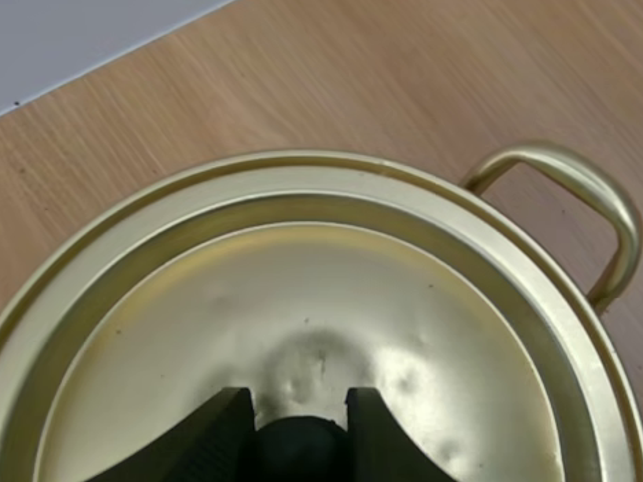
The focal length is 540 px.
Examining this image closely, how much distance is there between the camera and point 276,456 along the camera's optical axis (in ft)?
0.359

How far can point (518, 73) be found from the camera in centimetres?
25.8

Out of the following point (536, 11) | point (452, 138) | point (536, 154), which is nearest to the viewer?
point (536, 154)

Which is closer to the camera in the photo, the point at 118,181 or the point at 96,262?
the point at 96,262

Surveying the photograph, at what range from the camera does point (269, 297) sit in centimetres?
15.3

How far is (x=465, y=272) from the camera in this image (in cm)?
15.2

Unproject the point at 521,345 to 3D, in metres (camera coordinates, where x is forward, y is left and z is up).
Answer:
(0.145, -0.056, -0.029)

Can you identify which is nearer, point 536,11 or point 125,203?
point 125,203

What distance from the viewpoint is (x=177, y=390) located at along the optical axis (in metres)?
0.148

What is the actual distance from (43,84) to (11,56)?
0.026m

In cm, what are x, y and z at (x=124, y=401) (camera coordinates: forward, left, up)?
(14.8, 5.4, -4.4)

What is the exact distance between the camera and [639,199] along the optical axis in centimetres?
23.0

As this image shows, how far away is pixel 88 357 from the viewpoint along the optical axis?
5.94 inches

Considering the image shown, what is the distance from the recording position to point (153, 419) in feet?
0.478

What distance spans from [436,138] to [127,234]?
15.0 centimetres

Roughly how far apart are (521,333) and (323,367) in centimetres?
5.6

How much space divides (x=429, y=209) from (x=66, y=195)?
17.7 centimetres
